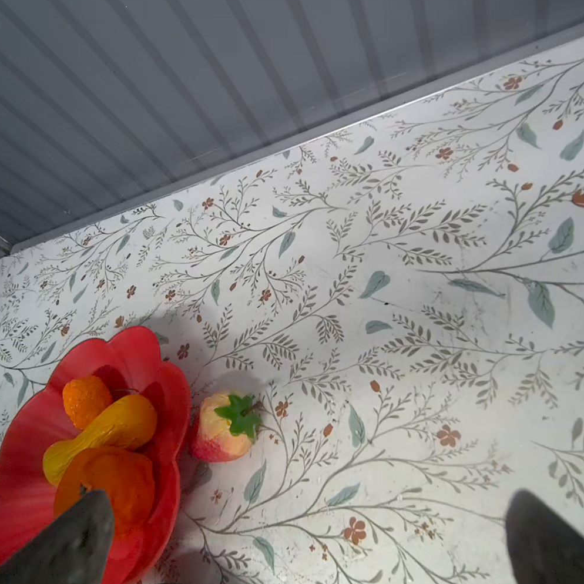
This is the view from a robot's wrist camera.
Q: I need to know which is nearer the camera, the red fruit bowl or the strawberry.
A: The strawberry
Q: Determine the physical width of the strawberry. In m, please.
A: 0.049 m
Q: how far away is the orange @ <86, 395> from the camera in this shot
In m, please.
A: 0.390 m
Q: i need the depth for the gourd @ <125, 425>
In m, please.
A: 0.365 m
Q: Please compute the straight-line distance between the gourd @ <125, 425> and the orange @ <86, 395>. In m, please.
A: 0.059 m
